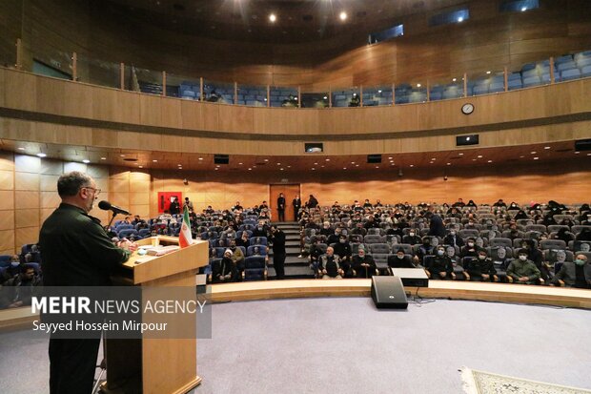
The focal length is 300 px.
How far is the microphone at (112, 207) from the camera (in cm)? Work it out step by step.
Edge pixels: (97, 203), (130, 213)
Real size across the line of sight ≈ 21.7 cm
Size in pixels = √((130 − 97)² + (213 − 203)²) = 34 px
Distance from the camera = focal length × real size / size in pixels = 300 × 21.7 / 34 = 191.5 cm
